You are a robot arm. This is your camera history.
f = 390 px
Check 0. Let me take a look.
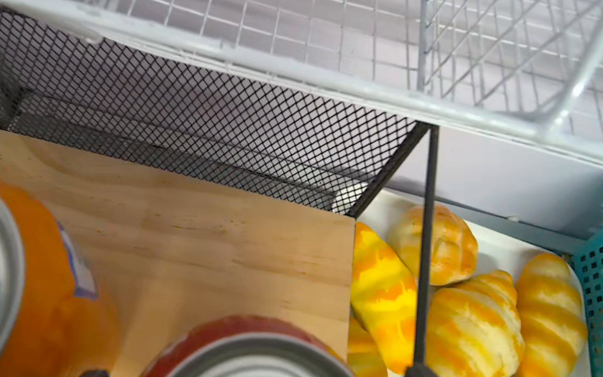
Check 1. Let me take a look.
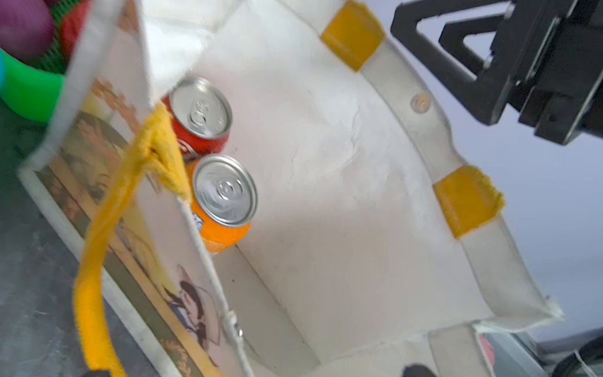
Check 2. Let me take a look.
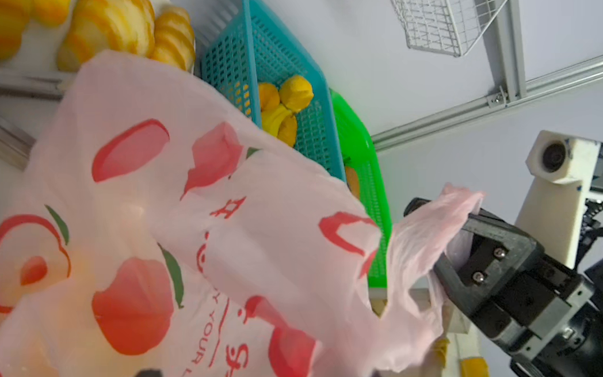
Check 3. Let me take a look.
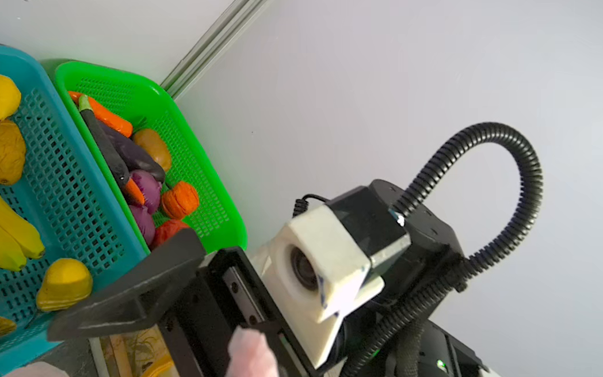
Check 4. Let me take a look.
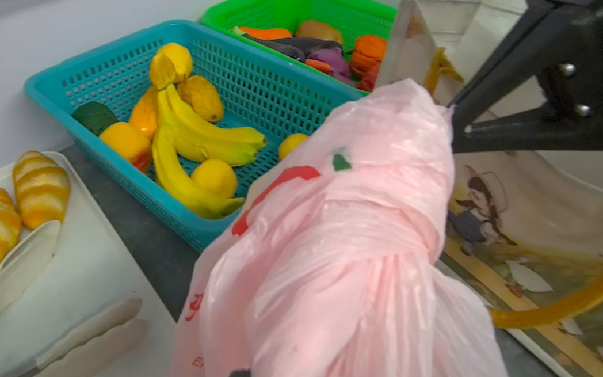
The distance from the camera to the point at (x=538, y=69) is 19.5 cm.
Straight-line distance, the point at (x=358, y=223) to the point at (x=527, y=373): 34.4 cm.
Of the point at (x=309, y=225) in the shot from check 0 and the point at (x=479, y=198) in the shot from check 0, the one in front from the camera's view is the point at (x=309, y=225) in the shot from check 0.
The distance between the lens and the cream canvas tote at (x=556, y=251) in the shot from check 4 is 33.3 cm.
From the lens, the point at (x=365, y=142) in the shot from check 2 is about 91.3 cm away.
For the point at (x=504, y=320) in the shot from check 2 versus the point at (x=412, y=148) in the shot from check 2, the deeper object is the point at (x=412, y=148) in the shot from check 2.
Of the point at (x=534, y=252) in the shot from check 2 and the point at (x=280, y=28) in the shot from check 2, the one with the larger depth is the point at (x=280, y=28) in the shot from check 2.
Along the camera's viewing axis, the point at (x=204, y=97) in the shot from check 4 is 54.1 cm out.
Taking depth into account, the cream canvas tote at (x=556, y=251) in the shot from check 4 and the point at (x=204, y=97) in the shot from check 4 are 42.9 cm apart.
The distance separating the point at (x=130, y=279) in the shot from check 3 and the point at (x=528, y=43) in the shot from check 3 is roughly 64.5 cm.
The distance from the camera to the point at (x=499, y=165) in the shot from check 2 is 86.4 cm.
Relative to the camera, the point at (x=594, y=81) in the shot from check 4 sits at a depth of 19.1 cm.
